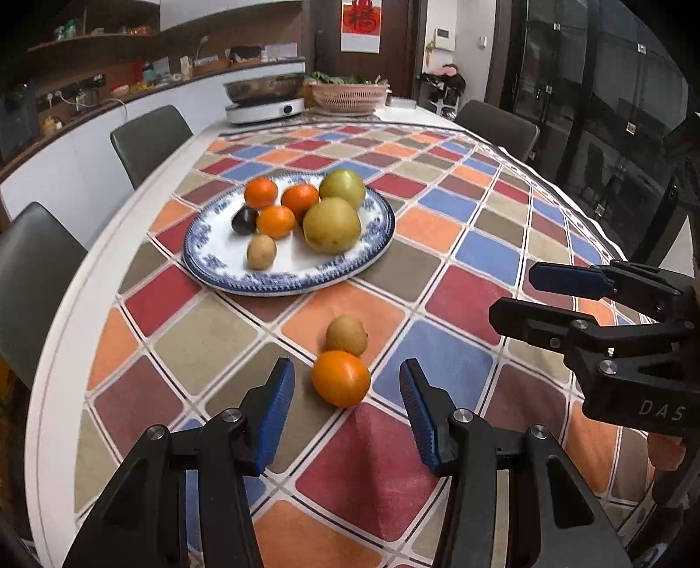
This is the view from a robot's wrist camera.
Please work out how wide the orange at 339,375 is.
3.2 cm
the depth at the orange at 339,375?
13.9 cm
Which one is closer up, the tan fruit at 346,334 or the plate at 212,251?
the tan fruit
